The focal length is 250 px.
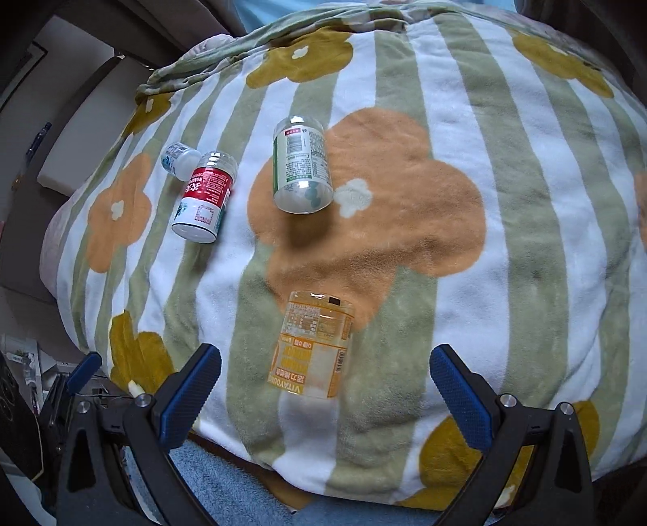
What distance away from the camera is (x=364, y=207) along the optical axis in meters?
0.254

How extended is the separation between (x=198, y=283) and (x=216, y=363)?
0.226 metres

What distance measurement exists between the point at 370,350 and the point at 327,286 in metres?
0.077

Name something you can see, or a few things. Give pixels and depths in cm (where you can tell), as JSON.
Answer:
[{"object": "green-labelled cup", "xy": [302, 167], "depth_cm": 22.7}, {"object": "striped blanket", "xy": [465, 227], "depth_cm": 20.8}, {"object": "clear orange-labelled cup", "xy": [316, 348]}, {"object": "red-labelled cup", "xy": [205, 199], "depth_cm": 28.1}]

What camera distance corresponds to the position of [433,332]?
195mm

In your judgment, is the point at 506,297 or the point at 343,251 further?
the point at 343,251

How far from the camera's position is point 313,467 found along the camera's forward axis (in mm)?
211

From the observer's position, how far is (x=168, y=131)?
44.9 centimetres

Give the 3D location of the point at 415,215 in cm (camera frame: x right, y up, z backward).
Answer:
(9.0, 6.0, -22.9)

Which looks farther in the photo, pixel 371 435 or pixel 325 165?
pixel 325 165

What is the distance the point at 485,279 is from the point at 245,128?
1.399 feet

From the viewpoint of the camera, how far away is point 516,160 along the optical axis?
200mm

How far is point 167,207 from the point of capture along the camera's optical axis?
1.287ft

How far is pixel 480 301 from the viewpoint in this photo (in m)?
0.186

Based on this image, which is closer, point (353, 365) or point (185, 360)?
point (353, 365)

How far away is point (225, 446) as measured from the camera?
0.261 metres

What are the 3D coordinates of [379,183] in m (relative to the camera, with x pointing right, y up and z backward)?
(0.060, 0.102, -0.254)

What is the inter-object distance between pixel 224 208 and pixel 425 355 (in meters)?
0.297
